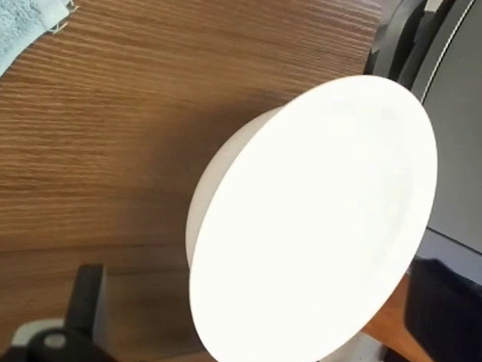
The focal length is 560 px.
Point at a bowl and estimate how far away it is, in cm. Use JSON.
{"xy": [315, 228], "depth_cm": 41.7}
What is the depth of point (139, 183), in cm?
35.5
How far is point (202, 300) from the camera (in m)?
0.33
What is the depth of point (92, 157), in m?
0.33
